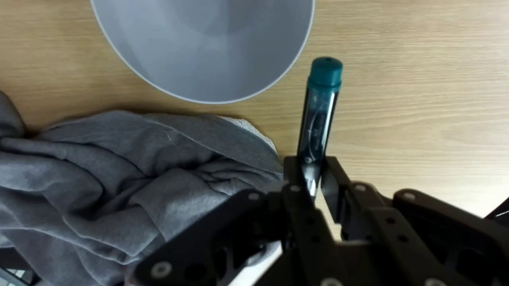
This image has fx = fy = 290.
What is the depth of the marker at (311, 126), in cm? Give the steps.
True size ~ 1.4 cm
Edges: (301, 124), (329, 130)
Size in pixels = sqrt((329 - 301)**2 + (130 - 124)**2) = 29 px
Depth = focal length * true size / size in pixels = 290 * 1.4 / 29 = 14.0 cm
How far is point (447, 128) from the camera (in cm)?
38.2
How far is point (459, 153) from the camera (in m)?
0.411
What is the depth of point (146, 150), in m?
0.380
